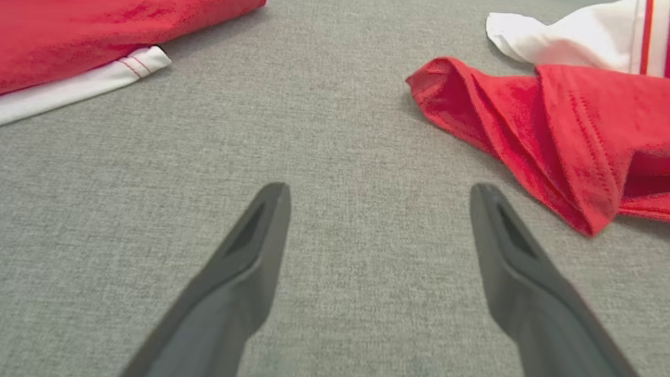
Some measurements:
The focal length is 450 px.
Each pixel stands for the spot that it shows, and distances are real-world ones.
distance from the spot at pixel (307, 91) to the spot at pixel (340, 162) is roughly 0.052 m
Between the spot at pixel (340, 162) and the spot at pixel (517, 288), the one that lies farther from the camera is the spot at pixel (340, 162).
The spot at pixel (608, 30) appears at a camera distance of 0.234 m.
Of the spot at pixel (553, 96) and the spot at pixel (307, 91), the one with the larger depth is the spot at pixel (307, 91).
